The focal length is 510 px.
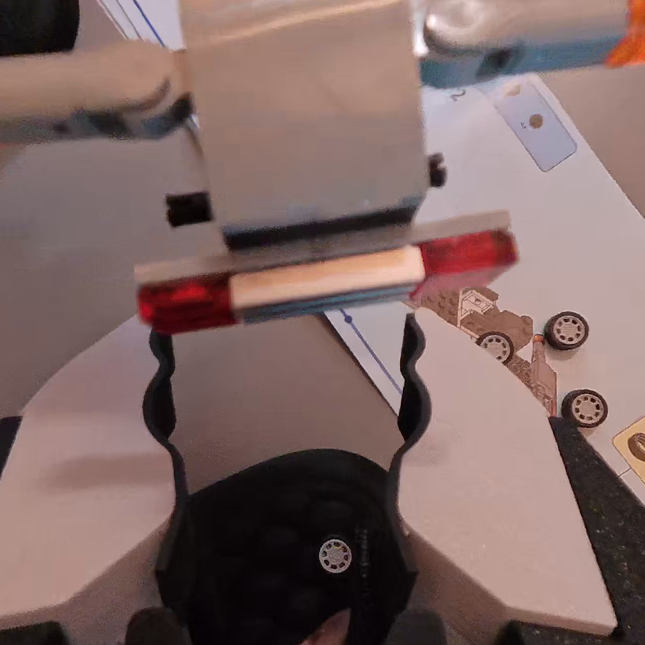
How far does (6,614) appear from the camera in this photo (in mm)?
57

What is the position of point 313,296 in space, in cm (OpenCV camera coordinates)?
(-0.1, -0.2, 4.3)

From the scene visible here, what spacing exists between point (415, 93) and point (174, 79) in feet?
0.058

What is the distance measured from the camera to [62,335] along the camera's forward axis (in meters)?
0.225

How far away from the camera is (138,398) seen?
9.1cm

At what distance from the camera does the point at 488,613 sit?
0.205 feet

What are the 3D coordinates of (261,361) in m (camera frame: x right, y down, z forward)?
(-0.027, 0.017, 0.218)

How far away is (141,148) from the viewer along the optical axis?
0.236m

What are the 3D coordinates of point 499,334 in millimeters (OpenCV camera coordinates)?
(68, 5, 207)

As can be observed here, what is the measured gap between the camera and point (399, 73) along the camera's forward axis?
0.126ft

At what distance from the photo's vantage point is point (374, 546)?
0.185m

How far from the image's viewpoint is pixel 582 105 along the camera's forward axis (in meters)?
0.225

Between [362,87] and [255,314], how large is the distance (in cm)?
2.0

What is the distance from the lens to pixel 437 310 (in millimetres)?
215
